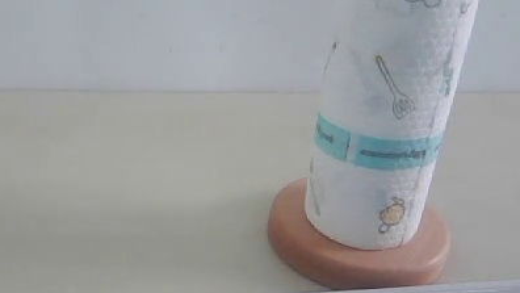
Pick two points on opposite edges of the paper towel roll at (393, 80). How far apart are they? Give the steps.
Real size ≈ 7.4 cm
Endpoints: (325, 68), (454, 92)
Size in pixels = sqrt((454 - 325)^2 + (92 - 68)^2) = 131 px
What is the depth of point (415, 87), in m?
0.36
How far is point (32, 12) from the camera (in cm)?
62.8
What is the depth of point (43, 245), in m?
0.45
